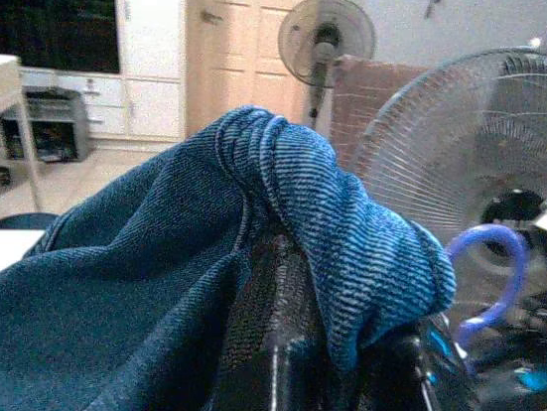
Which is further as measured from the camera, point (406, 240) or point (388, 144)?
point (388, 144)

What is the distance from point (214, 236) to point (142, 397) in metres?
0.038

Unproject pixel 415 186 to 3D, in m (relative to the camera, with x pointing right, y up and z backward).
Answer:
(0.185, 0.025, -0.519)

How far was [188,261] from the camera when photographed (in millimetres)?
105

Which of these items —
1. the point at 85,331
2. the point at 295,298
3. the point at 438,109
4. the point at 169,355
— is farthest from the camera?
the point at 438,109

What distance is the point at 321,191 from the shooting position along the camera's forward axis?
67 mm

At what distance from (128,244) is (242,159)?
1.66 inches

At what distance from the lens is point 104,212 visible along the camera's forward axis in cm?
11.7

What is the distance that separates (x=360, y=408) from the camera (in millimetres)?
60

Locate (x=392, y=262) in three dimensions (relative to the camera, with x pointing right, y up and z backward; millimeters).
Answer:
(17, -8, -59)

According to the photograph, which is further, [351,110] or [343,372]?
[351,110]

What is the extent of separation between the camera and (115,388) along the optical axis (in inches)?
3.11

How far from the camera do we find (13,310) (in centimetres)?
11.3

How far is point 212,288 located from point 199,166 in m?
0.029

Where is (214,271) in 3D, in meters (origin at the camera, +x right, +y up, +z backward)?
(-0.013, -0.015, -0.092)

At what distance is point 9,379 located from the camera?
11.0 centimetres

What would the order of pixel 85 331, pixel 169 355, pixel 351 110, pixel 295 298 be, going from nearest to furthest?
pixel 295 298
pixel 169 355
pixel 85 331
pixel 351 110

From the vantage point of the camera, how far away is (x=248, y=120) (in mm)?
89

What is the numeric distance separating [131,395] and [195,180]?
4.8 centimetres

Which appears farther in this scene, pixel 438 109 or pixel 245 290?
pixel 438 109

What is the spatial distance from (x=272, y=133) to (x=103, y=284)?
65 mm

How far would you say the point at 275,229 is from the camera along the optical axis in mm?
75

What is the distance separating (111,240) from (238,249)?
45 mm
